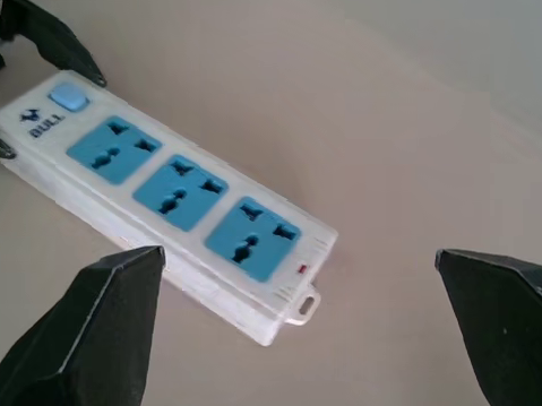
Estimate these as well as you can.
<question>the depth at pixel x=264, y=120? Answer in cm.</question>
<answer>From the lens, pixel x=264, y=120 is about 31.4 cm away.</answer>
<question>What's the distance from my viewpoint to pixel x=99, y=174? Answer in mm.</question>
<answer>Pixel x=99, y=174 is at a depth of 210 mm.</answer>
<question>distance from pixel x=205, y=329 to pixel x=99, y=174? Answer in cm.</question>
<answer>Going straight from pixel x=205, y=329 to pixel x=99, y=174 covers 9.1 cm.</answer>
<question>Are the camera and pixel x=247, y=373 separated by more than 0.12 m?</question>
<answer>Yes</answer>
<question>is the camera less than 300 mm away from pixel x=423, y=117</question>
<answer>No</answer>
